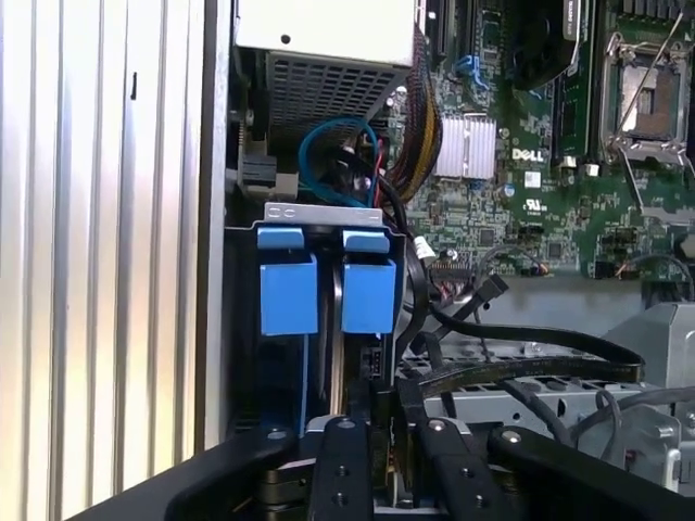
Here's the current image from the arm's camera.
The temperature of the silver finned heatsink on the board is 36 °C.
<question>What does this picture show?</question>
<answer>A black gripper reaches into an open computer case with a green circuit board, cables, a metal box with a perforated side and two blue tabs, beside a ridged, light-coloured surface.</answer>
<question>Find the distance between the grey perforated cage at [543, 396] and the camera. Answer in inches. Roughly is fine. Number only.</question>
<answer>10</answer>
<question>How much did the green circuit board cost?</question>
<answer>I can't tell the circuit board's price from the photo.</answer>
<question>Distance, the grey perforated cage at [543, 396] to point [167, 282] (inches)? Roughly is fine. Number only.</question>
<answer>10</answer>
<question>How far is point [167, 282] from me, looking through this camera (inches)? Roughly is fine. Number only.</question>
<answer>12</answer>
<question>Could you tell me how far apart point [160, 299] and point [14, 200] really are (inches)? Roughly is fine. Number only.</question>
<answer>4</answer>
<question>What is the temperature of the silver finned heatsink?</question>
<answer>The silver finned heatsink is at 36 °C.</answer>
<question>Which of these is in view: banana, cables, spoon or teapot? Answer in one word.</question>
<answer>Cables</answer>
